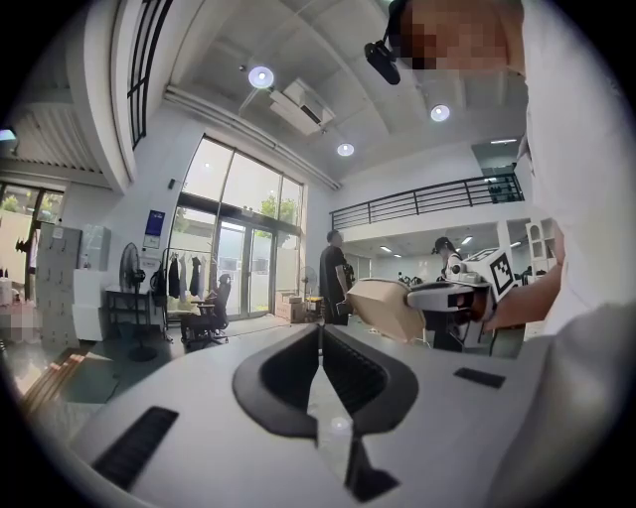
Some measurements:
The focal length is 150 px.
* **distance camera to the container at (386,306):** 0.22 m.
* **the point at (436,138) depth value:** 3.20 m.
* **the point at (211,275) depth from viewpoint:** 2.53 m.
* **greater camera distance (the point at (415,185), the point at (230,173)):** The point at (415,185).
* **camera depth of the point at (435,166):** 3.38 m.
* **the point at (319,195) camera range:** 5.25 m.
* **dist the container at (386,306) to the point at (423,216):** 4.42 m.
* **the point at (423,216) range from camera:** 3.56 m.
